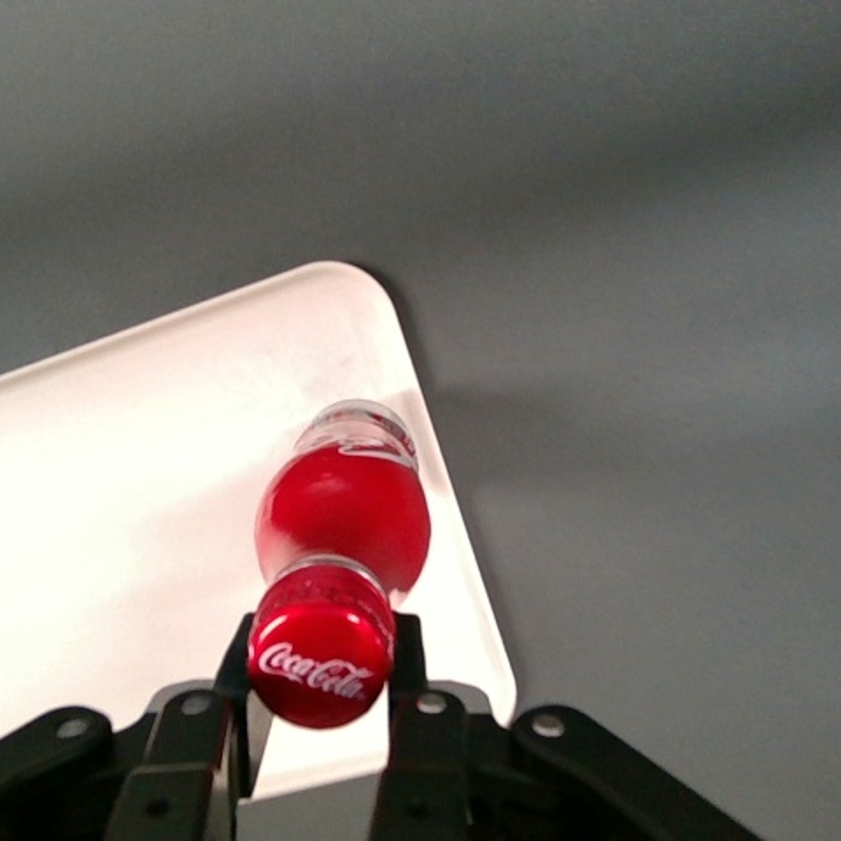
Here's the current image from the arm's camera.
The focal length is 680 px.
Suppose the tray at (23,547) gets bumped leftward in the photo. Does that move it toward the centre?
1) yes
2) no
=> 2
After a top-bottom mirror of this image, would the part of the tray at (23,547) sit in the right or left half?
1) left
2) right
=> 1
